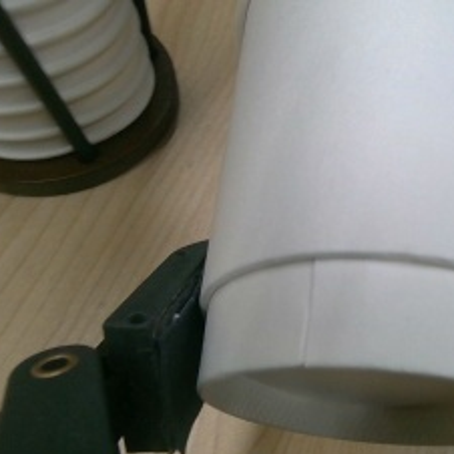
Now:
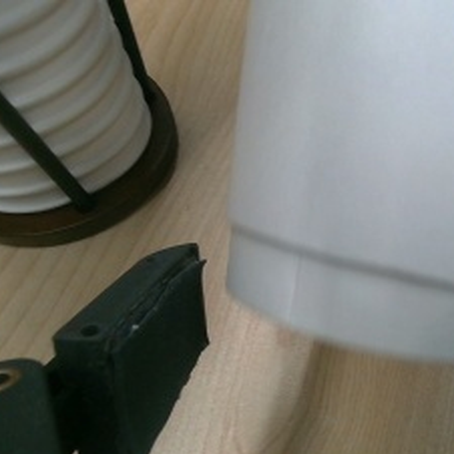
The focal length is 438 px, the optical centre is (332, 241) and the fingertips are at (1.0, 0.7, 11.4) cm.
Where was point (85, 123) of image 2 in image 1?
[94, 70]
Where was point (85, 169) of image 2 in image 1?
[90, 118]
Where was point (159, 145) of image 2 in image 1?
[161, 101]
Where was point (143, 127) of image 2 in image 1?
[147, 81]
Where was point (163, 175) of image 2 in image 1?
[165, 132]
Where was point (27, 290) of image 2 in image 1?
[25, 238]
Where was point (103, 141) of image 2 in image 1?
[109, 91]
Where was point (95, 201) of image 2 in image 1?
[97, 153]
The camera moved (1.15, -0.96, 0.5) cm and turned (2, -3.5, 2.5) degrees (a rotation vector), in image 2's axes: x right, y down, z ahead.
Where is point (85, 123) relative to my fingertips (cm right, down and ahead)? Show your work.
Match in image 1: (94, 70)
Lens distortion: small
With the camera's turn undone = (94, 70) rotated by (-2, 3.5, -2.5) degrees = (124, 102)
Shift in x = 124 - 85 = 39 px
Pixels from centre = 124 - 332 = -208 px
Depth = (focal length × move right - pixels from centre × move ahead) / shift = (438 × 1.15 - (-208) × 0.5) / 39 = (503.7 - (-104)) / 39 = 607.7 / 39 = 15.6 cm
Right of the camera = (x - centre x) × depth / focal length = (85 - 332) × 15.6 / 438 = -8.8 cm
Down from the camera = (y - centre y) × depth / focal length = (123 - 241) × 15.6 / 438 = -4.2 cm
From the fingertips = (right, down, depth) - fingertips = (-8.8, -4.2, 15.6) - (1.0, 0.7, 11.4) = (-9.8, -4.9, 4.2) cm
Would closing now pinch that exact spot? no
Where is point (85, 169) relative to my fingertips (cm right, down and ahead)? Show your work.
Match in image 1: (90, 118)
Lens distortion: small
With the camera's turn undone = (90, 118) rotated by (-2, 3.5, -2.5) degrees = (121, 148)
Shift in x = 121 - 85 = 36 px
Pixels from centre = 121 - 332 = -211 px
Depth = (focal length × move right - pixels from centre × move ahead) / shift = (438 × 1.15 - (-211) × 0.5) / 36 = (503.7 - (-105.5)) / 36 = 609.2 / 36 = 16.9 cm
Right of the camera = (x - centre x) × depth / focal length = (85 - 332) × 16.9 / 438 = -9.5 cm
Down from the camera = (y - centre y) × depth / focal length = (169 - 241) × 16.9 / 438 = -2.8 cm
From the fingertips = (right, down, depth) - fingertips = (-9.5, -2.8, 16.9) - (1.0, 0.7, 11.4) = (-10.5, -3.5, 5.5) cm
Would closing now pinch that exact spot? no
